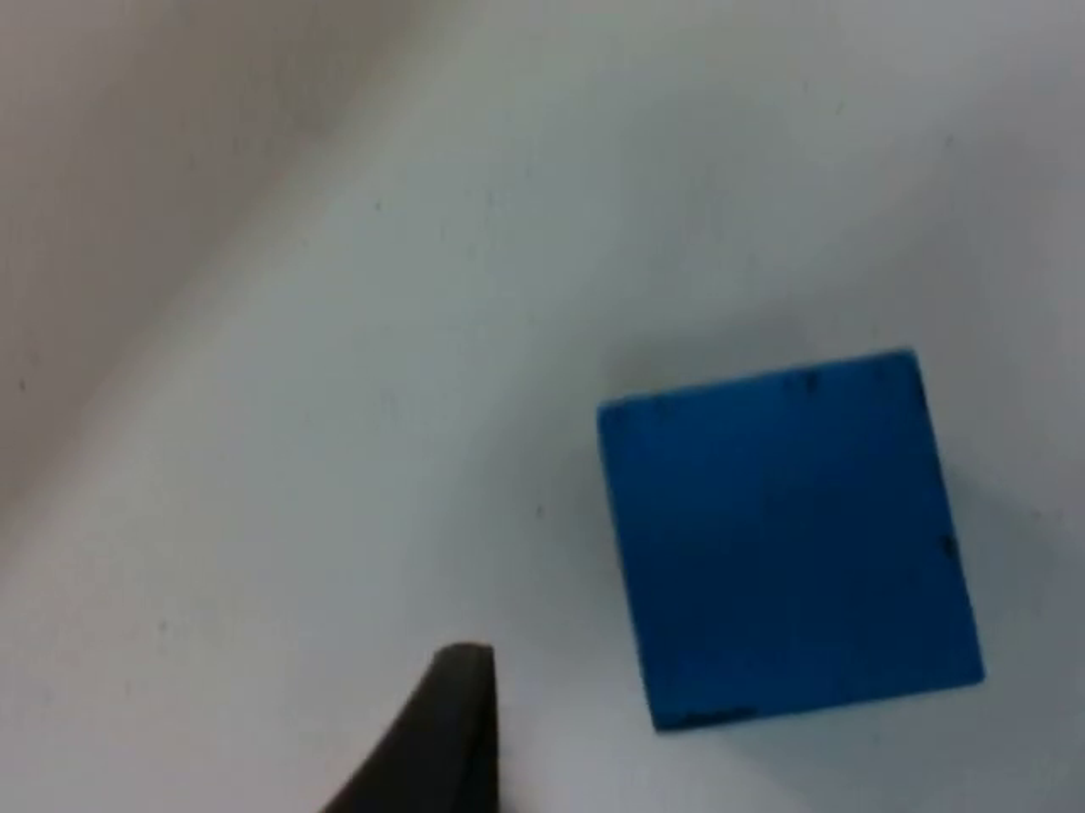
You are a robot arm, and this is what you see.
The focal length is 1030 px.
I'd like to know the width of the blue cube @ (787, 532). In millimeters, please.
50 mm, roughly.
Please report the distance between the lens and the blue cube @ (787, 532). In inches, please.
Roughly 6.2 in.
